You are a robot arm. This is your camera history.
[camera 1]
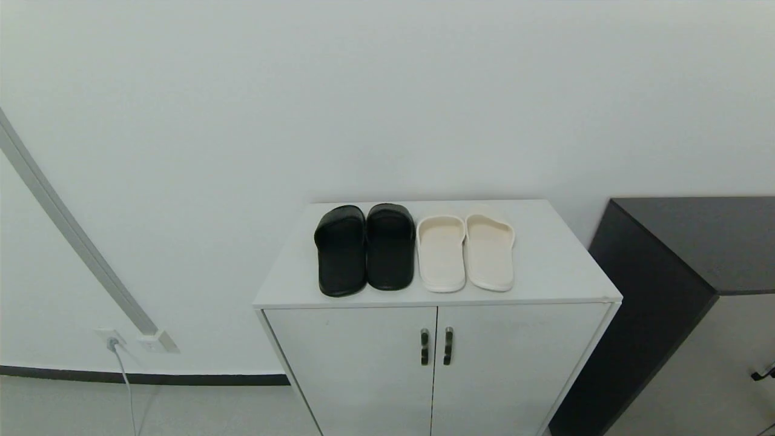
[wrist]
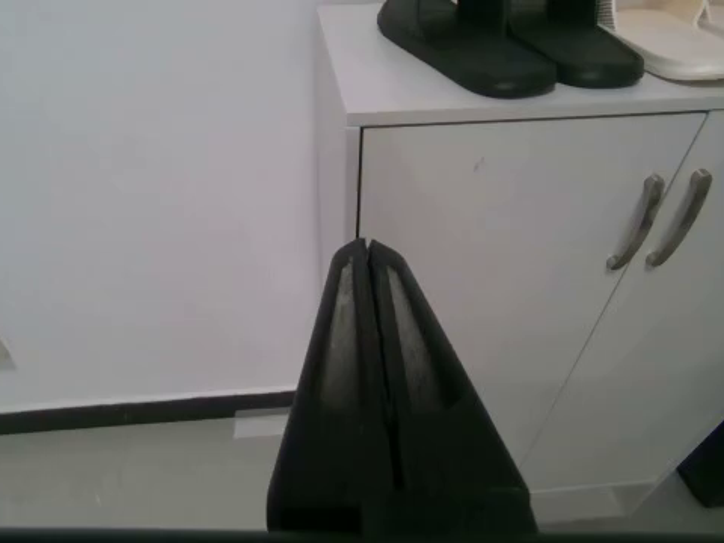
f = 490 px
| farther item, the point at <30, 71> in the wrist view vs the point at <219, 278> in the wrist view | the point at <219, 278> in the wrist view |
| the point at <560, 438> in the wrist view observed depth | 72cm |
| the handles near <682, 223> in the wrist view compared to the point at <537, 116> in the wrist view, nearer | the point at <537, 116> in the wrist view |
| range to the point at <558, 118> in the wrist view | 37cm |
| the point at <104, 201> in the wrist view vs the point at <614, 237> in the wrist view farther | the point at <104, 201> in the wrist view |
